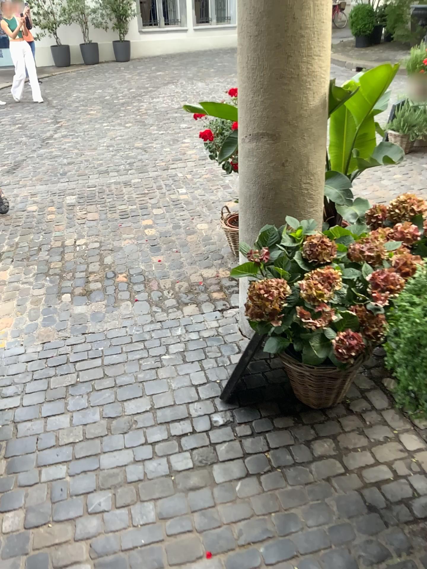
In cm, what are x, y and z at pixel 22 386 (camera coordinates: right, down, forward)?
(-89, 51, 221)

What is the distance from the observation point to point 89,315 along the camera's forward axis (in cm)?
275

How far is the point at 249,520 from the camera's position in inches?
61.5

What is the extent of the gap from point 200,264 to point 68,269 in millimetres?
916

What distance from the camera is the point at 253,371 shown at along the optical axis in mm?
2184

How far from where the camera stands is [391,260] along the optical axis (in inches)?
69.5

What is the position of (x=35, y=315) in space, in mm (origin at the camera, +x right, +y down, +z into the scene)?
(-1047, 221, 2795)

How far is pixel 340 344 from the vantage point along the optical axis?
1.54 meters

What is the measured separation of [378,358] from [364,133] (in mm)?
1245

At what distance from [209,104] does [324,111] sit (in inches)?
26.7

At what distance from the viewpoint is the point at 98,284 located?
3.07 meters

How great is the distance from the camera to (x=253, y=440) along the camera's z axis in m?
1.85

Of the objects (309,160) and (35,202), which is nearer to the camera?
(309,160)

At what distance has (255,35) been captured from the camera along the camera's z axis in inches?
68.4

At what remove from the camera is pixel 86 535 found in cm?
154

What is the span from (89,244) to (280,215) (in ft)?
6.57

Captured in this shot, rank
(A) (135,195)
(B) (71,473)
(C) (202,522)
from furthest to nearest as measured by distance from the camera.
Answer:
(A) (135,195) > (B) (71,473) > (C) (202,522)

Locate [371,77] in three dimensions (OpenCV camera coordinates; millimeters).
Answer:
(661, -835, 1965)

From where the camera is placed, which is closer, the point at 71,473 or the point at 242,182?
the point at 71,473

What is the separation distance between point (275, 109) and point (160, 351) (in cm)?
128

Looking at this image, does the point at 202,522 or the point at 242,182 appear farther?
the point at 242,182

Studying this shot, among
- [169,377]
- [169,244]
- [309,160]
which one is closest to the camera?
[309,160]

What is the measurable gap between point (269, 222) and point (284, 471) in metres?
1.01
